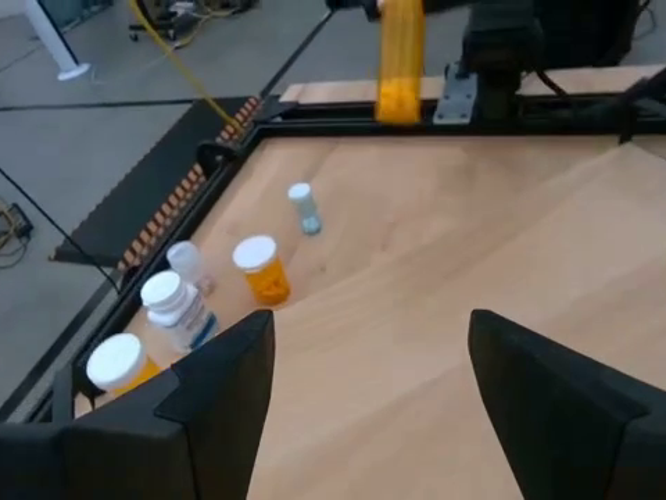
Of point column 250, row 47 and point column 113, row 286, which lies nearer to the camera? point column 113, row 286
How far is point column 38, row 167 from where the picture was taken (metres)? 2.92 meters
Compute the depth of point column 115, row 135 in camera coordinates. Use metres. 3.00 meters
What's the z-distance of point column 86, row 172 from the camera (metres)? 2.71 meters
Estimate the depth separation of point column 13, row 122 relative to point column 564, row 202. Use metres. 3.31 meters
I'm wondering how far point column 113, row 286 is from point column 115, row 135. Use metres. 1.51 meters
